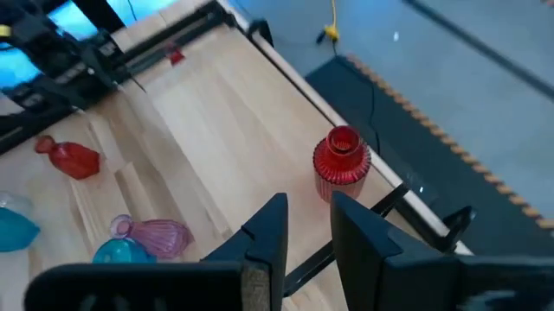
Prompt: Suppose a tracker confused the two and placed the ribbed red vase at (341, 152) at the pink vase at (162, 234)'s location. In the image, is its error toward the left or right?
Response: left

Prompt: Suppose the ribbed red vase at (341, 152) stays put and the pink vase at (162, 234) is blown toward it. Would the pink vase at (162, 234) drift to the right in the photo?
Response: yes

